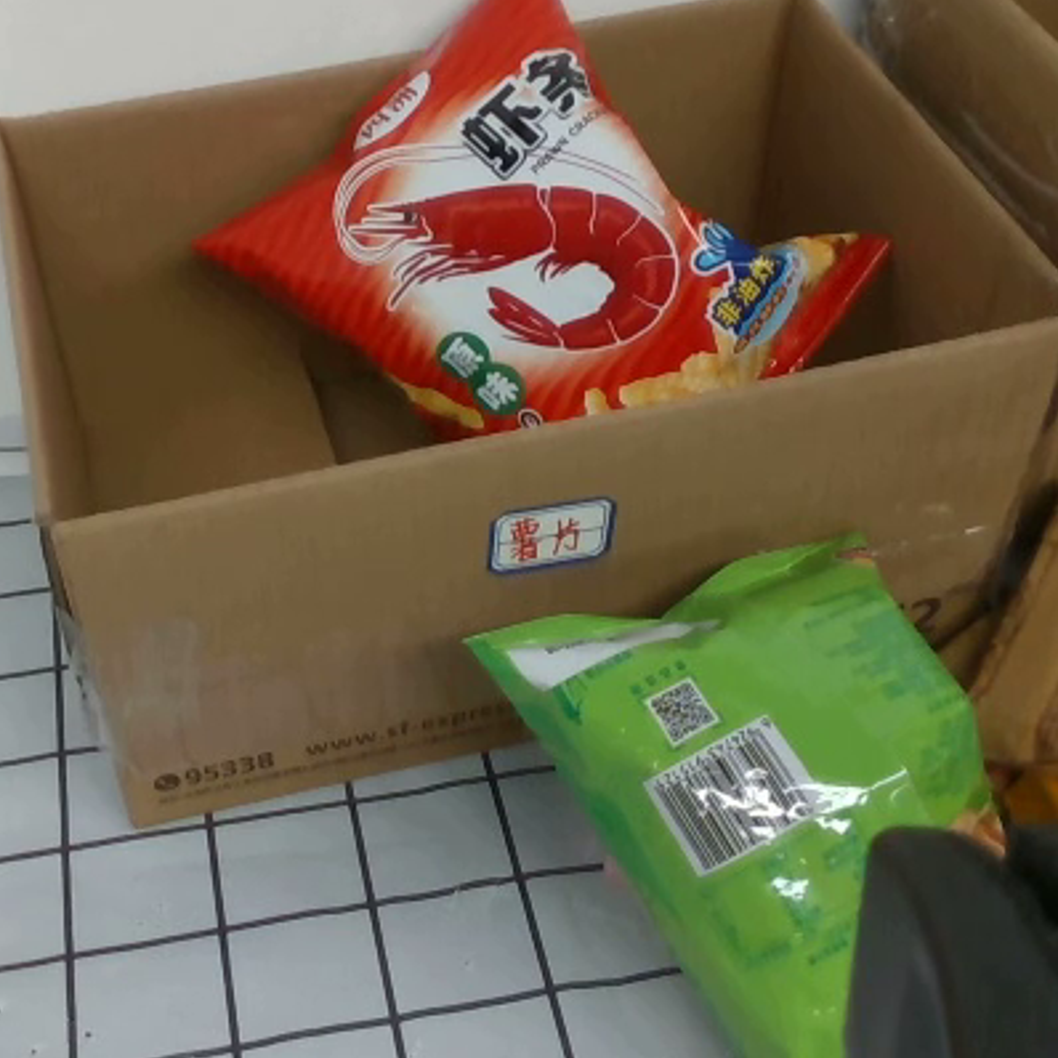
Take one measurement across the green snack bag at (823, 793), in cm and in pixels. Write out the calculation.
Actual size ≈ 10.2 cm
Edges: (649, 905), (967, 702)
Size in pixels = sqrt((967 - 649)^2 + (905 - 702)^2) = 377 px
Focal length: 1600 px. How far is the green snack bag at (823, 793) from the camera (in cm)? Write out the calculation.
Depth = focal length * actual size / size in pixels = 1600 * 10.2 / 377 = 43.3 cm
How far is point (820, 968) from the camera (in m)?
0.418
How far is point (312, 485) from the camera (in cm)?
44.1
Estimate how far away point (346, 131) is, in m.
0.589
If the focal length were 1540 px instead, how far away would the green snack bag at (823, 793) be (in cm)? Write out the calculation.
Depth = focal length * actual size / size in pixels = 1540 * 10.2 / 377 = 41.7 cm
